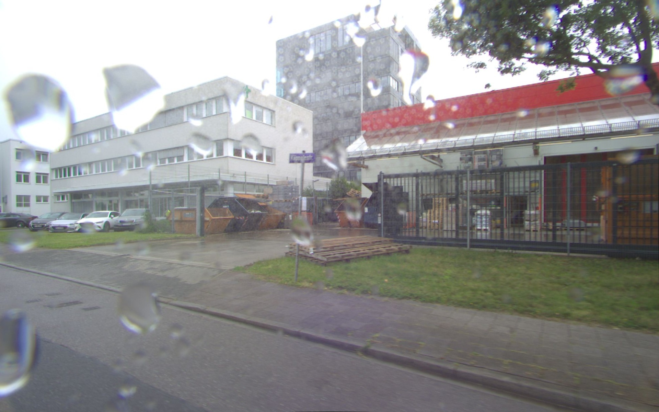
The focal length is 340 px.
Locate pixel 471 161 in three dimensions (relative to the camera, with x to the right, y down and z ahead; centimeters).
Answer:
(929, -319, 2216)

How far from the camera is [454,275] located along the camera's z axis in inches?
289

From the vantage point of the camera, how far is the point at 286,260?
9008 millimetres

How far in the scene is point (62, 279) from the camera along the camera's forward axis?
8.29 meters

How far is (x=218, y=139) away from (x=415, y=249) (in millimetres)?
23761

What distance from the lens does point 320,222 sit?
112 ft

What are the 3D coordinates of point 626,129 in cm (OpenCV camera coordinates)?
(1418, -381, 1608)

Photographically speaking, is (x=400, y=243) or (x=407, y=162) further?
(x=407, y=162)

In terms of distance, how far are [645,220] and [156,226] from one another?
21.3 m

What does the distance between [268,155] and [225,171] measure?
1082 centimetres

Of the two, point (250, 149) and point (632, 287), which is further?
point (250, 149)

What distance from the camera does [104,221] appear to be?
22.6m

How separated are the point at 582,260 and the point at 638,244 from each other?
202 centimetres

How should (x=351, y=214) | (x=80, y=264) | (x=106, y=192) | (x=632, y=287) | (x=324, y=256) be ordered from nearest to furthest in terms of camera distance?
(x=632, y=287) → (x=324, y=256) → (x=80, y=264) → (x=351, y=214) → (x=106, y=192)

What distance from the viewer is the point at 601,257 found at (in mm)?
9226

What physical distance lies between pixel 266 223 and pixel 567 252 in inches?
689

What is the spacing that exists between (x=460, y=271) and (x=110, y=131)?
158ft

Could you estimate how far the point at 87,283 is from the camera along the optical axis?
785cm

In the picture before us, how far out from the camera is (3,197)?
5668 centimetres

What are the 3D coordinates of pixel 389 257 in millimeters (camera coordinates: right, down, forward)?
(1588, 1170, 9058)

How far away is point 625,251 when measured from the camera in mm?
8492

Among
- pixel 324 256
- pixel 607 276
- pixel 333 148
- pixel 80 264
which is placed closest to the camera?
pixel 607 276

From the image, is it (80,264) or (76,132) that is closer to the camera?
(80,264)
